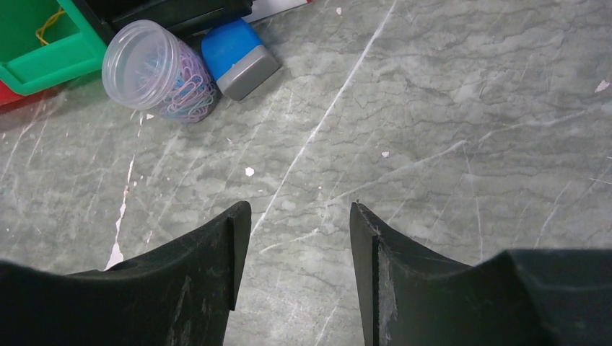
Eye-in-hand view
The green bin at (37, 66) is how far from the camera?
about 26.2 cm
What lateral correction lines the TCP up with the green bin at (37, 66)?
left 22.7 cm
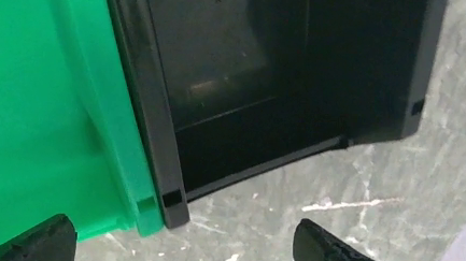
The black bin at (280, 1) is how far from the camera?
about 22.9 cm
What lateral correction lines the TCP up with the black bin at (280, 1)?
right 4.4 cm
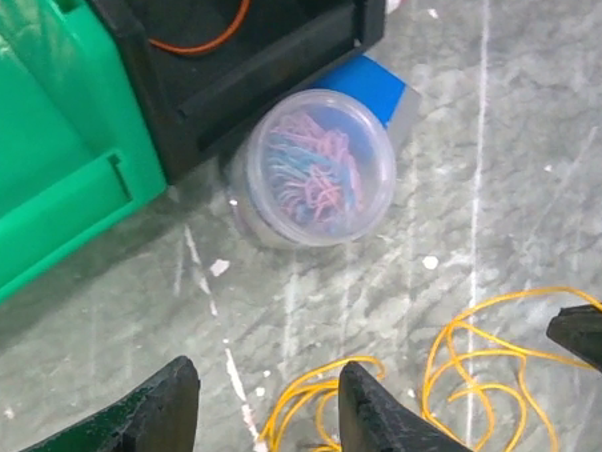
The black bin at (313, 23) is how far from the camera?
about 22.9 cm
What lateral correction lines the TCP up with the black bin at (313, 23)?
right 1.4 cm
